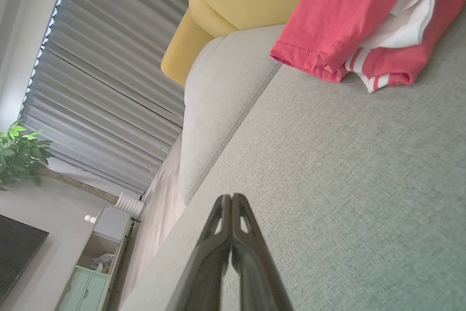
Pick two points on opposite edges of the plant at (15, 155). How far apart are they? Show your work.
True span ≈ 71.4 cm
Endpoints: (11, 124), (20, 182)
Apparent span = √((20 - 11)² + (182 - 124)²) = 59 px
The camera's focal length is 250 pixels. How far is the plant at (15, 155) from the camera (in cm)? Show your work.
Distance from the camera = focal length · true span / apparent span = 250 · 71.4 / 59 = 302.5 cm
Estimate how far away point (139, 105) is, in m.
3.54
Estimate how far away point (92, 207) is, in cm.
334.3
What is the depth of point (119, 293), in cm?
241.3
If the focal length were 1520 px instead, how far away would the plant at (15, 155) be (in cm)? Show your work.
Distance from the camera = focal length · true span / apparent span = 1520 · 71.4 / 59 = 1839.5 cm
